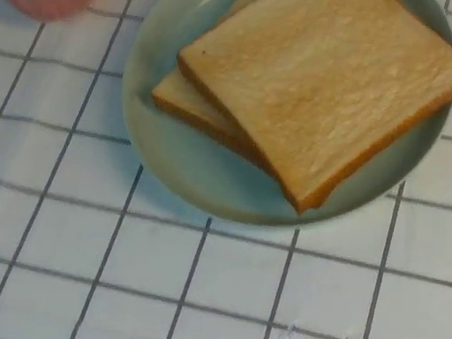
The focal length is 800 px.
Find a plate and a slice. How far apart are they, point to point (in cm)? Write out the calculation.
Plate: at (202, 171), depth ≈ 43.5 cm
Slice: at (323, 68), depth ≈ 41.6 cm
Difference in the image plane ≈ 8.5 cm
Depth difference = 43.5 - 41.6 = 1.9 cm
Straight-line distance = sqrt(difference in the image plane^2 + depth difference^2) = sqrt(8.5^2 + 1.9^2) = 8.7 cm
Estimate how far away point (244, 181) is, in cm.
43.0
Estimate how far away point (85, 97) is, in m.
0.469
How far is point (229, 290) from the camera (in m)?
0.408
